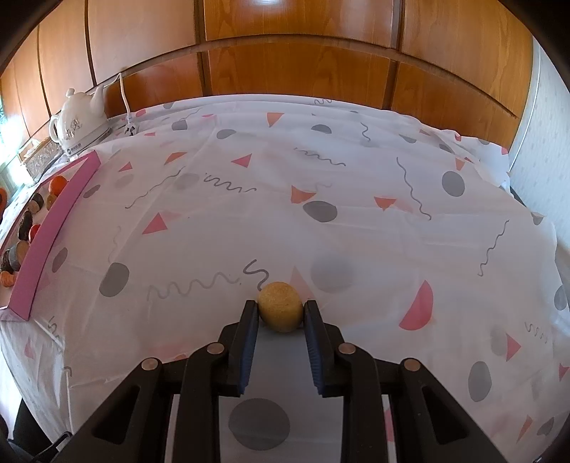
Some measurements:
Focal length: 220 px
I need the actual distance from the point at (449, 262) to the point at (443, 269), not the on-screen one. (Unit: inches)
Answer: 0.5 in
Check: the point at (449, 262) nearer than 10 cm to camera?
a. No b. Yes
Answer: a
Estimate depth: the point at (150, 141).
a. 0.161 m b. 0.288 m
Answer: b
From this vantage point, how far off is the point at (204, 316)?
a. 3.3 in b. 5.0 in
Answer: b
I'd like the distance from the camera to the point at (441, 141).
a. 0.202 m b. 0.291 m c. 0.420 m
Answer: b
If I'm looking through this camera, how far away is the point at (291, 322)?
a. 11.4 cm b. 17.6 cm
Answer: a
